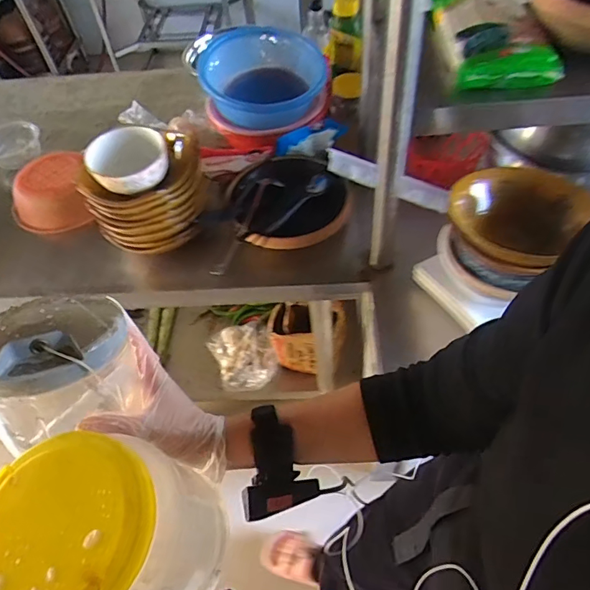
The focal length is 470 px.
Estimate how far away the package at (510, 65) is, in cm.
60.7
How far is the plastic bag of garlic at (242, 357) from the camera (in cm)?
135.7
